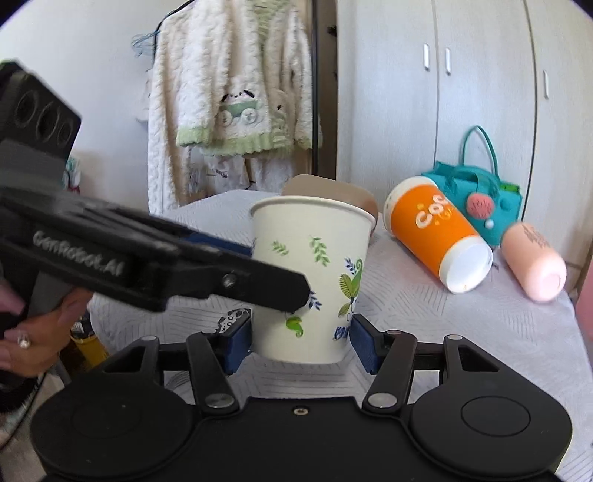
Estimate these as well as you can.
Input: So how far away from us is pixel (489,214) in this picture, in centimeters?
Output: 59.1 cm.
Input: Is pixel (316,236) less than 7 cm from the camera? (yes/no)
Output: No.
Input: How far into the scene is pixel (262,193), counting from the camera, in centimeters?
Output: 54.1 cm.
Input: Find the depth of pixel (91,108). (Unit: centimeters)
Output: 90.9 cm.
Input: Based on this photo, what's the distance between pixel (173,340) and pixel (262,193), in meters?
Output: 0.406 m.
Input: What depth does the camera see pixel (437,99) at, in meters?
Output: 0.699 m.
